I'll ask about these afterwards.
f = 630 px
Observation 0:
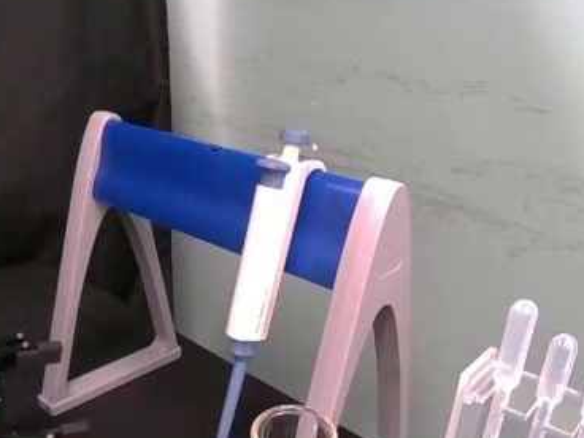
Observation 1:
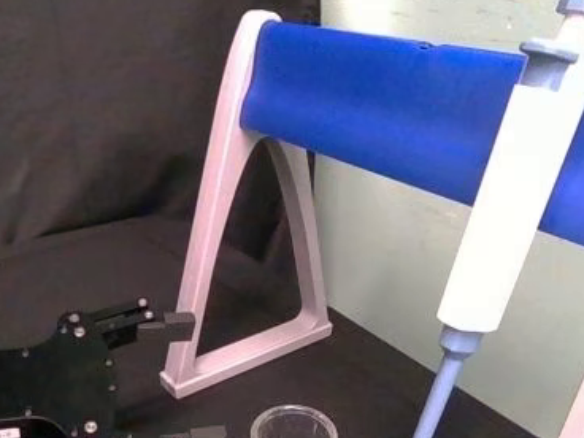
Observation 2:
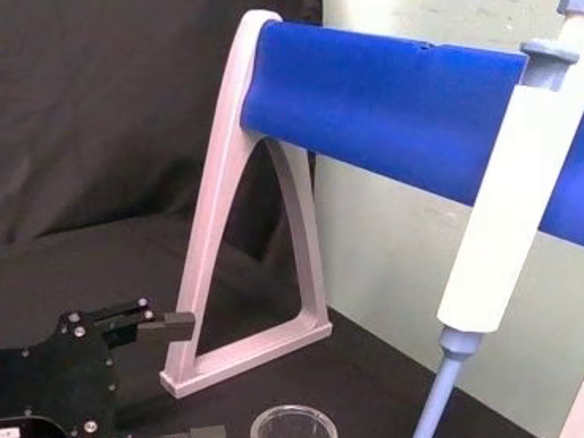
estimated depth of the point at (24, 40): 64 cm.
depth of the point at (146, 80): 73 cm.
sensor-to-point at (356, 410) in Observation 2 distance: 48 cm.
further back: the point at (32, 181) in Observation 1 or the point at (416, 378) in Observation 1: The point at (32, 181) in Observation 1.
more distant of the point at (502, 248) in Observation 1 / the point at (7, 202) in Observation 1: The point at (7, 202) in Observation 1.
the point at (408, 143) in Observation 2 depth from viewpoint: 34 cm.
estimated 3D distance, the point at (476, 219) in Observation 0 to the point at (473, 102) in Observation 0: 14 cm.
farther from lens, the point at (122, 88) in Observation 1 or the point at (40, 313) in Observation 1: The point at (122, 88) in Observation 1.
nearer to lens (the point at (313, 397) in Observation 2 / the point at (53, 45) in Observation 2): The point at (313, 397) in Observation 2.
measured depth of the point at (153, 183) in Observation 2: 79 cm.
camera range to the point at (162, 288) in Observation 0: 65 cm.
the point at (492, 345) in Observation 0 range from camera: 82 cm.
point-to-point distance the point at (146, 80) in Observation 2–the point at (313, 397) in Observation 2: 43 cm.
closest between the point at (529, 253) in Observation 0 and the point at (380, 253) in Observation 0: The point at (380, 253) in Observation 0.
